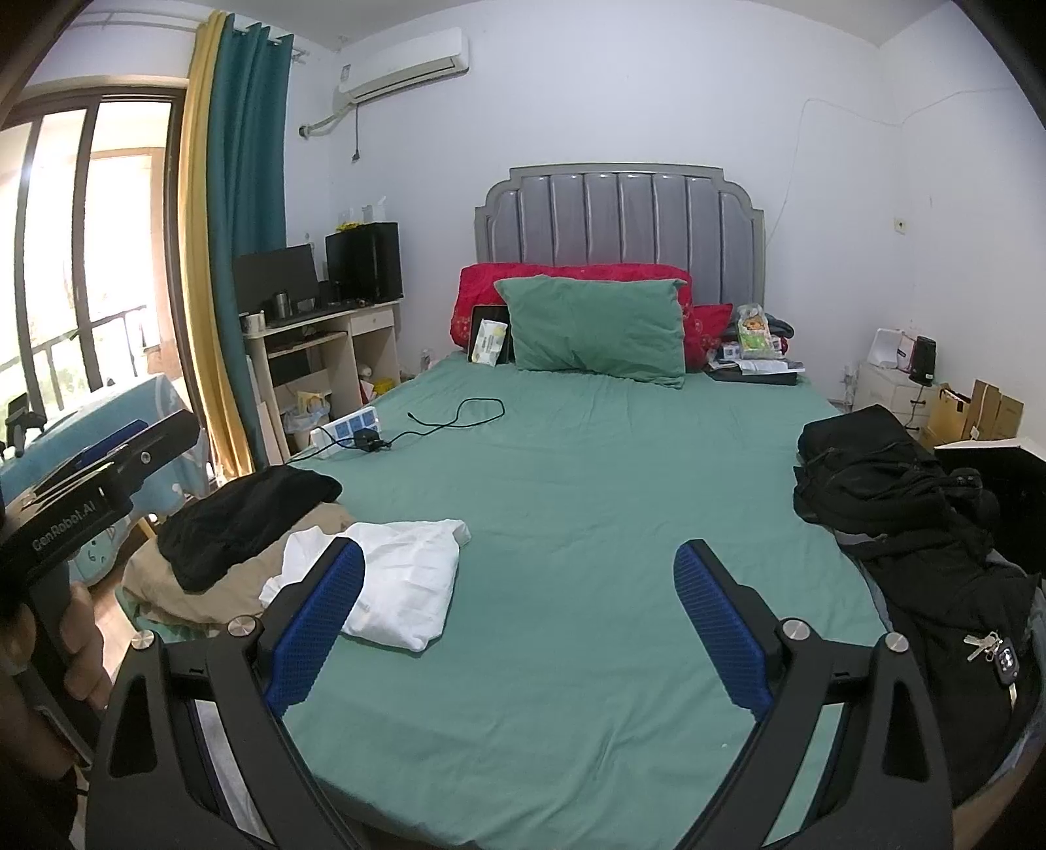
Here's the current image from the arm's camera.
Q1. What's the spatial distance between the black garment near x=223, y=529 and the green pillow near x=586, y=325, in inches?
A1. Close to 45.6 inches.

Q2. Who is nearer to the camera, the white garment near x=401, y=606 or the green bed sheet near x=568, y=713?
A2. Going with the green bed sheet.

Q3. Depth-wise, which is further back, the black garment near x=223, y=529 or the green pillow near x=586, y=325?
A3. The green pillow.

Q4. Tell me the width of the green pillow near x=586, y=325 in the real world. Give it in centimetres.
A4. I'd estimate 30.6 centimetres.

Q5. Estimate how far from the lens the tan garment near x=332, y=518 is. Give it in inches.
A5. Looks like 22.4 inches.

